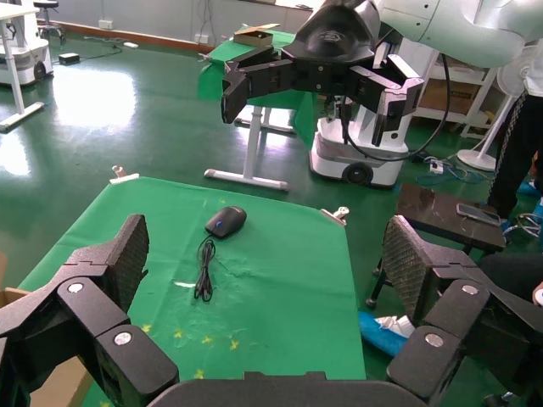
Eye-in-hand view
<question>Tell which is farther away: the mouse at x=226, y=221 or the surface at x=153, y=270.</question>
<answer>The mouse at x=226, y=221.</answer>
<question>Tell which is farther away: the surface at x=324, y=88 or the surface at x=146, y=381.</question>
<answer>The surface at x=324, y=88.</answer>
<question>Tell which is farther away: the surface at x=98, y=305 or the surface at x=189, y=211.</question>
<answer>The surface at x=189, y=211.</answer>
<question>Tell which is farther away: the surface at x=230, y=155 or the surface at x=276, y=357.</question>
<answer>The surface at x=230, y=155.</answer>
<question>Estimate the real-world distance between the mouse at x=226, y=221 and the surface at x=189, y=211. Roughly is fine.</question>
<answer>0.10 metres.</answer>
<question>In the actual world, the surface at x=230, y=155 is how far from the surface at x=98, y=305? Roughly is fine.</question>
<answer>2.29 metres.</answer>
